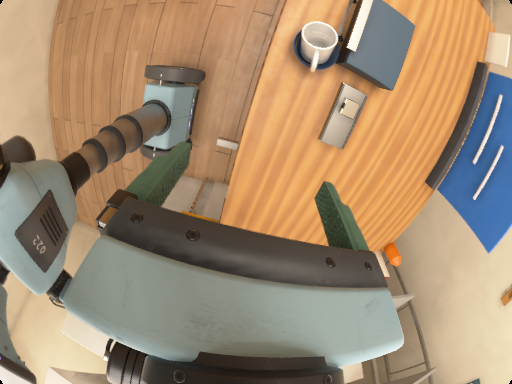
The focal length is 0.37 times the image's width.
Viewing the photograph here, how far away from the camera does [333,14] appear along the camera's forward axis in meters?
0.305

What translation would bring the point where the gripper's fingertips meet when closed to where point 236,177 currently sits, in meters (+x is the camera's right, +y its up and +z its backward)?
(-0.062, 0.030, -0.447)

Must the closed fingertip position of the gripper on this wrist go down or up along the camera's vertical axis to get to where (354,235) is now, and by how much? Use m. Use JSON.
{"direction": "down", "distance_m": 0.042}

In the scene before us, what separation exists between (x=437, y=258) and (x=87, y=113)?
10.922 feet

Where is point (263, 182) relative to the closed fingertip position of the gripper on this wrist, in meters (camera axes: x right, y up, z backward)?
(0.023, 0.014, -0.454)

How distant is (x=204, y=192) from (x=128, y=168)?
788mm

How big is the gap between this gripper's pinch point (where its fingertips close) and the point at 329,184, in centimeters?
6.0

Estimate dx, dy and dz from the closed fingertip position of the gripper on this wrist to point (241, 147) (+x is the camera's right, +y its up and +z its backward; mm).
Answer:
(-43, 112, -388)

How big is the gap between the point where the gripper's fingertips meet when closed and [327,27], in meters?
0.383

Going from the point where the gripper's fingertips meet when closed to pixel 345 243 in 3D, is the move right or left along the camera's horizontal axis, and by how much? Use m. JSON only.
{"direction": "right", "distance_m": 0.052}

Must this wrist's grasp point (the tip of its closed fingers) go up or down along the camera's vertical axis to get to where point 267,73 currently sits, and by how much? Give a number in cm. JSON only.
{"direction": "up", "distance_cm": 28.2}

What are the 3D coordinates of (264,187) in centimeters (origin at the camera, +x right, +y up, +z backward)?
(2.7, 1.5, -61.7)

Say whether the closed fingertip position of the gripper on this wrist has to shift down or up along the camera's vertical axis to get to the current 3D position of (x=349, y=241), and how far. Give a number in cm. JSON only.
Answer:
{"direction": "down", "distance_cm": 4.5}

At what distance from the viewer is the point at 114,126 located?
0.519 meters

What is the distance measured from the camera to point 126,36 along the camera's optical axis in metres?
0.803

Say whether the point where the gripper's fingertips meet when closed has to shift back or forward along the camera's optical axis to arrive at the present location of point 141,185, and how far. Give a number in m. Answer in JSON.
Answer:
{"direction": "back", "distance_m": 0.067}

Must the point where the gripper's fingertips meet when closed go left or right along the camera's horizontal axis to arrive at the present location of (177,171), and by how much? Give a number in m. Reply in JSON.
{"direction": "left", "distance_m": 0.054}

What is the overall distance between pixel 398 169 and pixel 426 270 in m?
1.436

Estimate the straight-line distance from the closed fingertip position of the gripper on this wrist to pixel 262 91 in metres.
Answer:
0.381

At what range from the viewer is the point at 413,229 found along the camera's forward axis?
4.757ft
